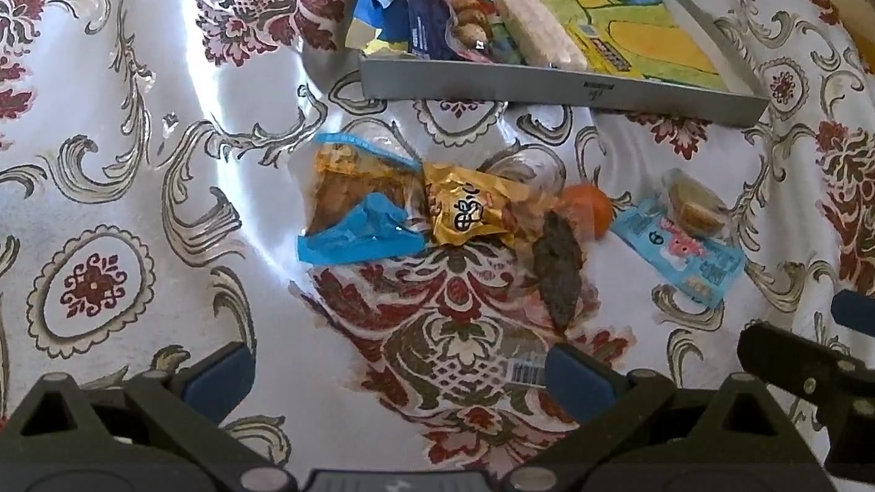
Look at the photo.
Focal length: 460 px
> Starting at the light-blue pouch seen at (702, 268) in the picture, which direction, left or right, leads horizontally to the blue-edged packet seen at (366, 212)?
left
> If this photo were rotated a full 360 degrees, would the blue-edged packet seen at (366, 212) end up to the right or left of the light-blue pouch?
left
